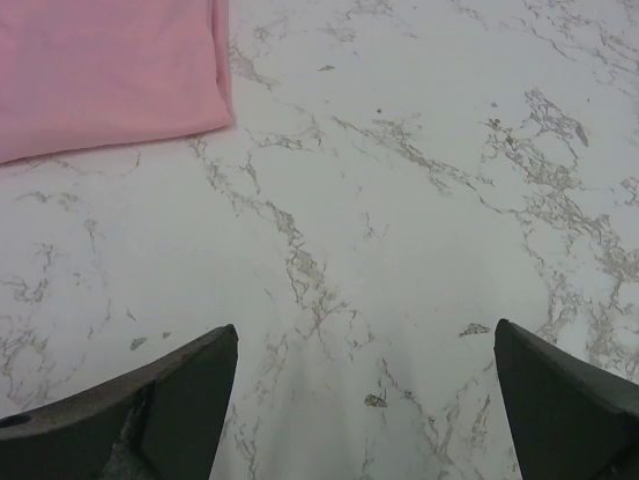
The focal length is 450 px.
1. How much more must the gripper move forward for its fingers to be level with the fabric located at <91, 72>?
For the fingertips to be even with the fabric located at <91, 72>, the arm must advance 22.0 cm.
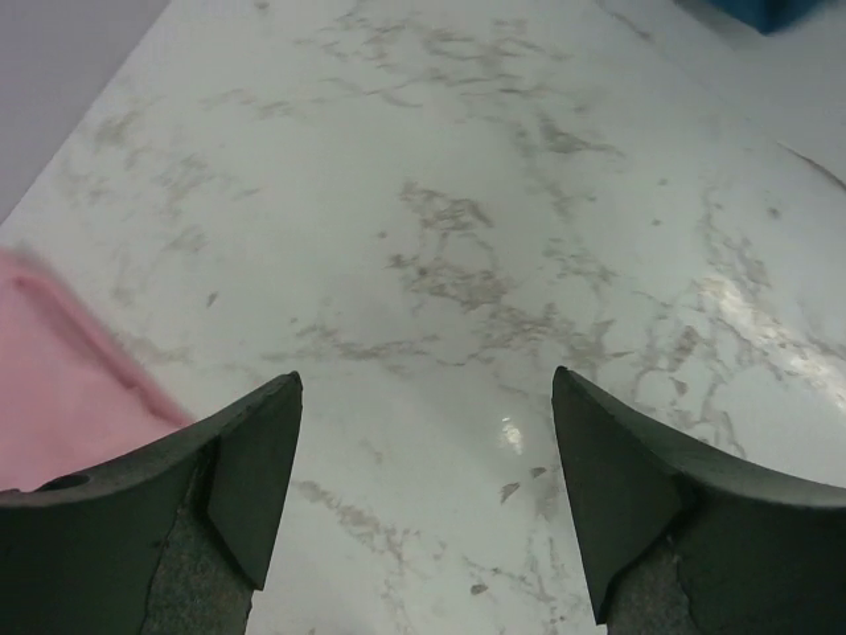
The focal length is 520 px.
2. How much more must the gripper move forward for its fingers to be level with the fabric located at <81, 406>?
For the fingertips to be even with the fabric located at <81, 406>, the arm must advance 9.2 cm.
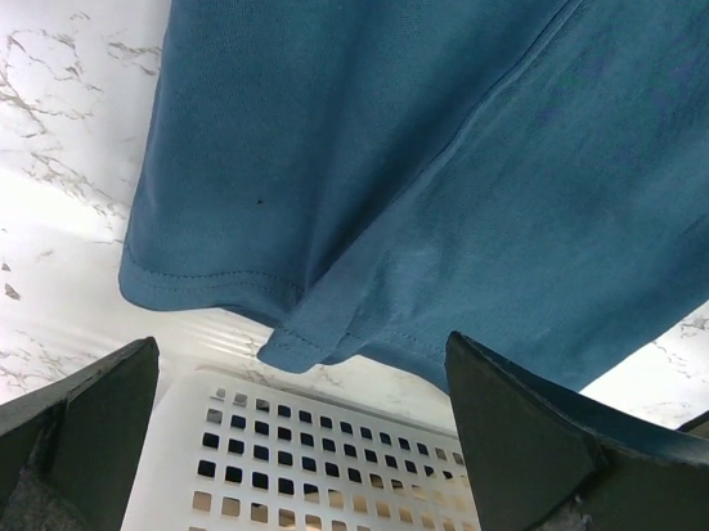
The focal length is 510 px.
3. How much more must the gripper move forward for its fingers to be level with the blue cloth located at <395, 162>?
For the fingertips to be even with the blue cloth located at <395, 162>, the arm must advance 4.7 cm.
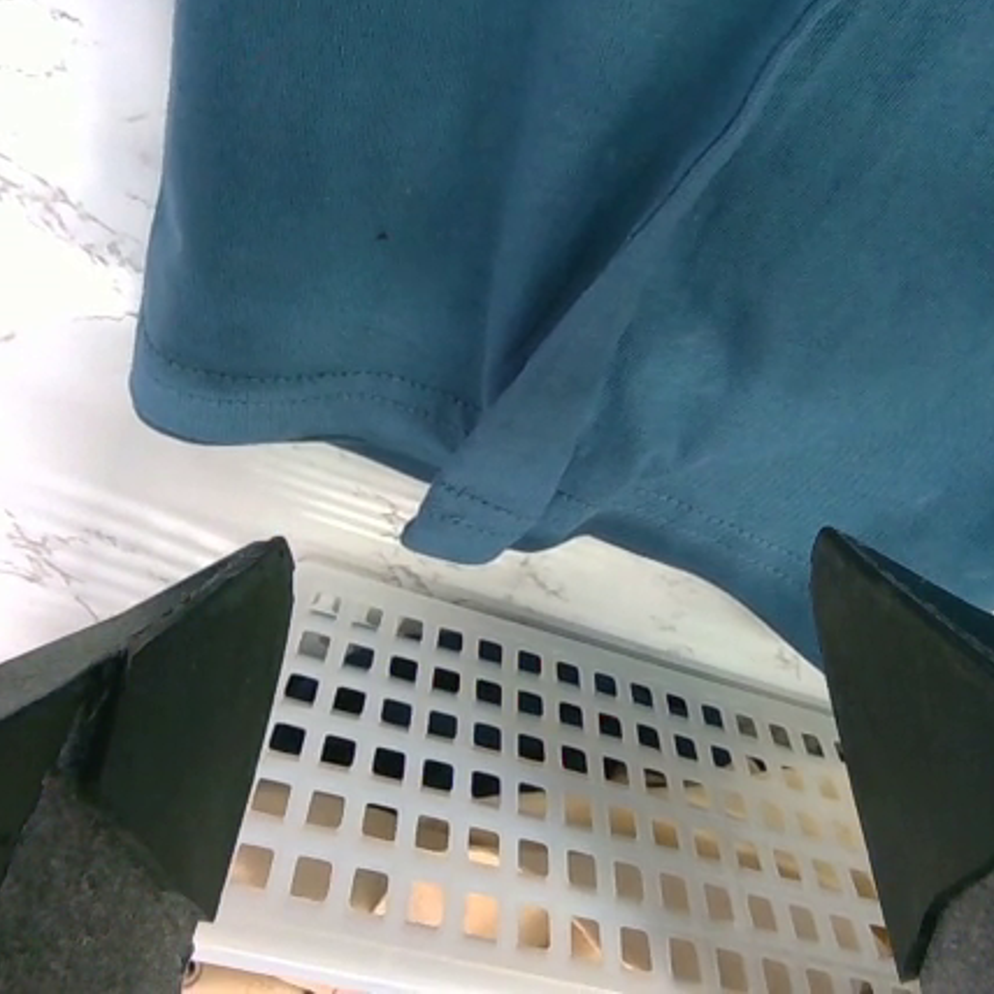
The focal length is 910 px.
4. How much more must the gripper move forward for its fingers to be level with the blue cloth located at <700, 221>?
For the fingertips to be even with the blue cloth located at <700, 221>, the arm must advance 5.3 cm.
